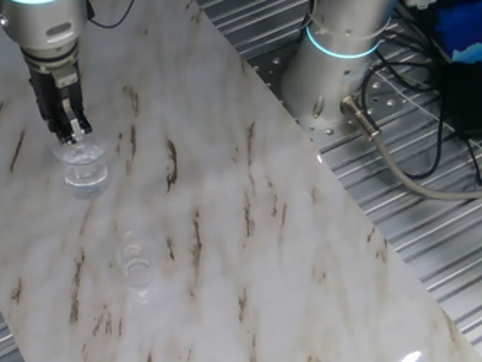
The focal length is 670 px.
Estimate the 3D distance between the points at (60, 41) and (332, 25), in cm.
48.5
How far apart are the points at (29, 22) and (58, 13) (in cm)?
3.2
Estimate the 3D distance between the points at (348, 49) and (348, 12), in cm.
8.0
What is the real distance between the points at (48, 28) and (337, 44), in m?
0.528
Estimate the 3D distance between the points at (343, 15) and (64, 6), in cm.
48.8
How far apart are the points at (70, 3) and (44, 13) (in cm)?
3.0
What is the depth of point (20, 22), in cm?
71.2
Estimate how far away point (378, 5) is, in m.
0.985
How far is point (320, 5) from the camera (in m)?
1.031
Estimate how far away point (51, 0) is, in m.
0.694
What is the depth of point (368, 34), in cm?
104.0
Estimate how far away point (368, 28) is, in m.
1.027
